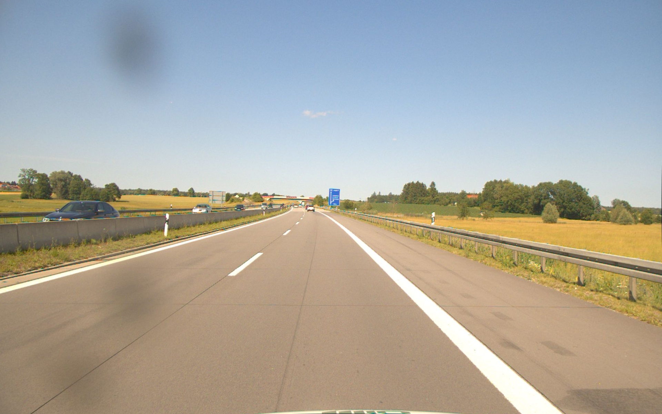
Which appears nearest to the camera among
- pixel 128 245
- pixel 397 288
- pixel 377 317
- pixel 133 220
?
pixel 377 317

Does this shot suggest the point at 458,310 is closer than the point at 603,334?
No

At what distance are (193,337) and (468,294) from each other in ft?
17.2

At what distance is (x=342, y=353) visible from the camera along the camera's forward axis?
5.93 metres

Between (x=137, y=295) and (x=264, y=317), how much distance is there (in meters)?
2.95

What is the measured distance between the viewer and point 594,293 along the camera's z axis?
1002 cm

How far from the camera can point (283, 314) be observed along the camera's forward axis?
7.79m

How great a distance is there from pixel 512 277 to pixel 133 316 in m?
8.20

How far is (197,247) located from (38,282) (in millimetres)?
9512

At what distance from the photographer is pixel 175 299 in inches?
360

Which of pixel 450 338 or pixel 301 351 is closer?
pixel 301 351

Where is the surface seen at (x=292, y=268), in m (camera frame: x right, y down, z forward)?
(-1.10, 1.55, 13.93)

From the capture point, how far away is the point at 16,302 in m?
8.77

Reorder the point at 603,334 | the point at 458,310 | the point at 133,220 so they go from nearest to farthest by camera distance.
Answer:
the point at 603,334
the point at 458,310
the point at 133,220

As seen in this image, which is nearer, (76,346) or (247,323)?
(76,346)

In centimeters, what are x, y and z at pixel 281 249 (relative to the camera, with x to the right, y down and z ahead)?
(-197, 155, 1984)

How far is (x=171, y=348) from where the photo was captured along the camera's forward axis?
5.97 meters

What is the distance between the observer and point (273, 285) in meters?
10.8

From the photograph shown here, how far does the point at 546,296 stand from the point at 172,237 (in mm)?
18983

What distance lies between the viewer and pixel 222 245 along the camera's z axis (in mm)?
21705

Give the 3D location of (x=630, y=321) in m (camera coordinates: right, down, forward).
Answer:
(4.02, 1.53, 7.61)

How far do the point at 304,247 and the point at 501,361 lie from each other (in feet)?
50.8

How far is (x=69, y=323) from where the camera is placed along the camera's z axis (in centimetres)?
719
